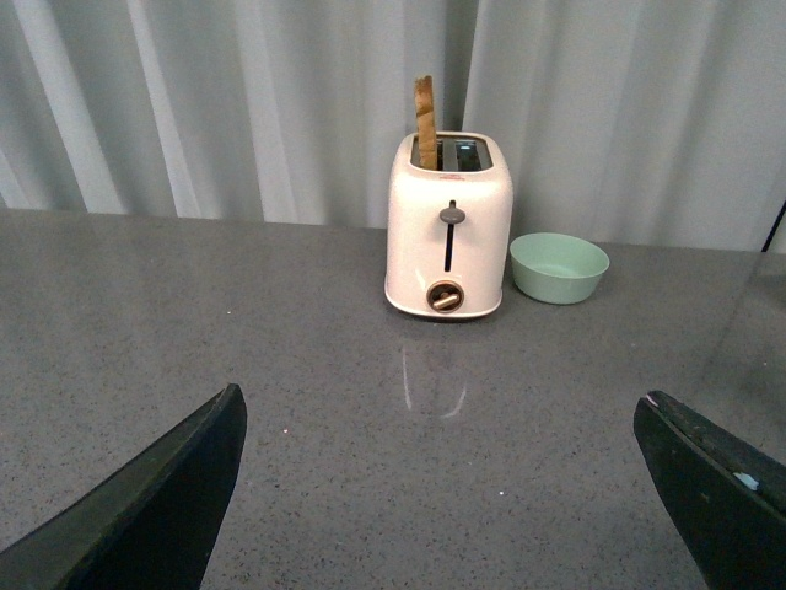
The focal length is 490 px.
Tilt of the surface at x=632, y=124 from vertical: 2°
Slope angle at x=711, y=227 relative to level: 86°
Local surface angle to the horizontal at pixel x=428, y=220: 86°
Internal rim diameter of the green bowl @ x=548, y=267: 4.5 in
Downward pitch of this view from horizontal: 31°
